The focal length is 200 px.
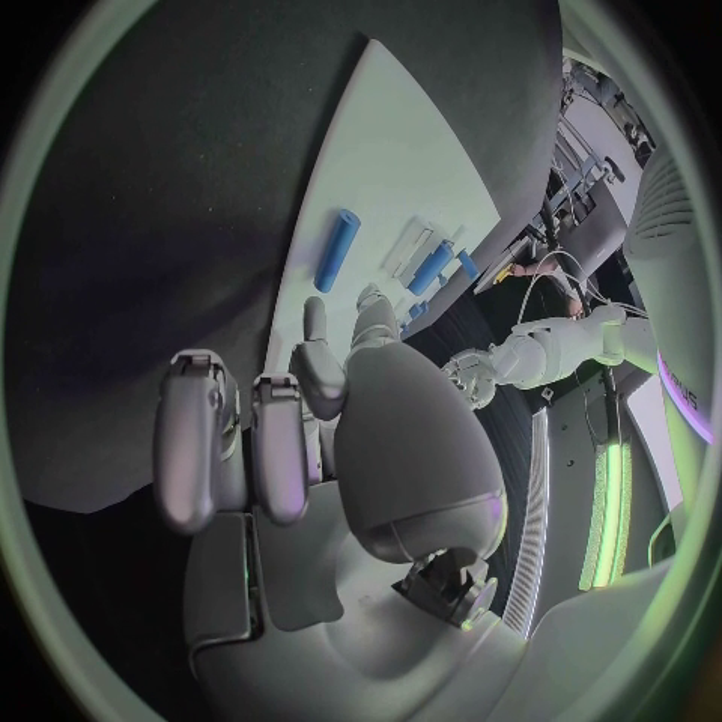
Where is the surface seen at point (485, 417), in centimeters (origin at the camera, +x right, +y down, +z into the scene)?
(108.7, 38.5, 146.8)

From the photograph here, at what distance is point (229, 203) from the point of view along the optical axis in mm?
70

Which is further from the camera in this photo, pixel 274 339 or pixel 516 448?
pixel 516 448

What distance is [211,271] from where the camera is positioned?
8.9 cm

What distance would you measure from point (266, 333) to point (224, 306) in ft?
0.182

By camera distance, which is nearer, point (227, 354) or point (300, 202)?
point (300, 202)

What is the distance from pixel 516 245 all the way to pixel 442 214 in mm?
1647

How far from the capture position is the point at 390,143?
8.8 cm

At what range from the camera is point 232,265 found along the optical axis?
9.6 cm

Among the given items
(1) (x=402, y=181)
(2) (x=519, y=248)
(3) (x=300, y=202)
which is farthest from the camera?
(2) (x=519, y=248)

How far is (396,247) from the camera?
18.0 cm

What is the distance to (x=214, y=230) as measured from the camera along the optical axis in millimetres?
75

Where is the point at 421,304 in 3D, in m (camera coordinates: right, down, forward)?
(0.132, -0.088, 0.381)

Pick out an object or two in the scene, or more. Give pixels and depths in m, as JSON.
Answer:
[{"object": "board", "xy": [334, 250], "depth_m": 0.116}]

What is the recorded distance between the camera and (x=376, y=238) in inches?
6.06

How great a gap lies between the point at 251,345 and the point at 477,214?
0.993 feet

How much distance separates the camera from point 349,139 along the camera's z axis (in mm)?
76

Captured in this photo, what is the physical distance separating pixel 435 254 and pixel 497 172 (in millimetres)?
123
